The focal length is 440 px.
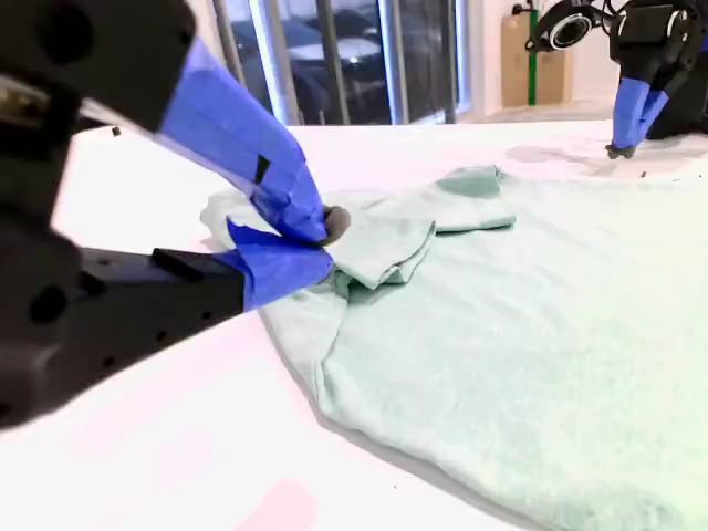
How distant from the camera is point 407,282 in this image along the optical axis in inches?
6.47

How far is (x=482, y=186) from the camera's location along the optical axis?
0.741ft
